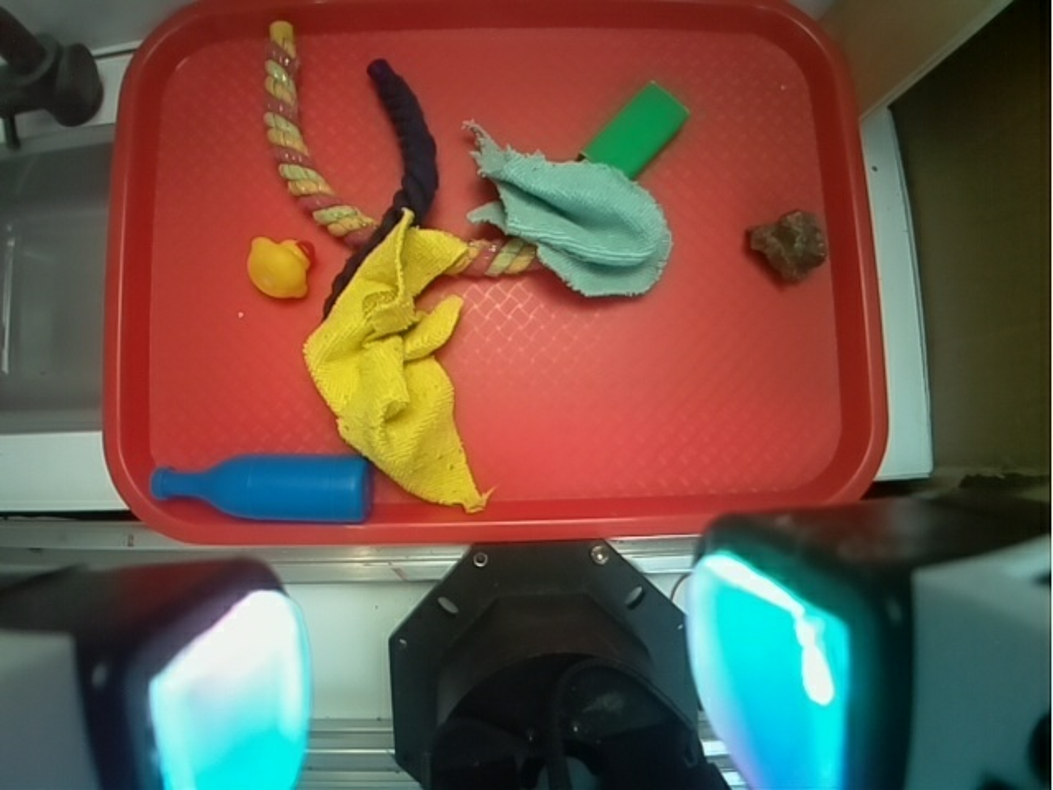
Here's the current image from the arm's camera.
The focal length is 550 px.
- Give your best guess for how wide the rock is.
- 0.035 m.
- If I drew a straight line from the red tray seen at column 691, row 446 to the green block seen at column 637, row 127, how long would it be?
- 0.170 m.
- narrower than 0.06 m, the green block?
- Yes.
